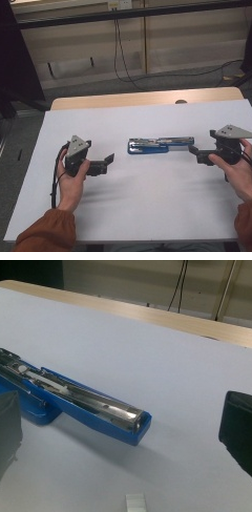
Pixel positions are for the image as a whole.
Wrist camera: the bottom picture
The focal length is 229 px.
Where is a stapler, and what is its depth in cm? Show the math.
Position in the image: (56, 394)
Endpoints: (39, 424), (61, 374)
Span in pixels = √((61 − 39)² + (424 − 374)²) = 55 px
Real span ≈ 4.8 cm
Distance from the camera = focal length × real span ÷ span in pixels = 229 × 4.8 ÷ 55 = 20.0 cm
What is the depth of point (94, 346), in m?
0.297
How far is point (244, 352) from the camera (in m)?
0.273
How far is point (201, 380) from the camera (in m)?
0.238
